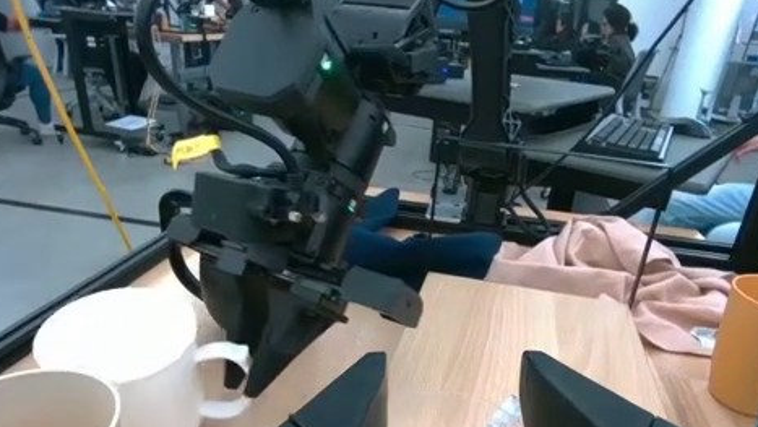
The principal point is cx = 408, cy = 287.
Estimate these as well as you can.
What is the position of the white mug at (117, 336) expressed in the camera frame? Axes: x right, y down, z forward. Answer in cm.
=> (-17.8, 3.0, 31.9)
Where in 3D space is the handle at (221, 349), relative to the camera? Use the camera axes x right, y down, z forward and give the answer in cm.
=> (-11.8, 4.0, 33.2)
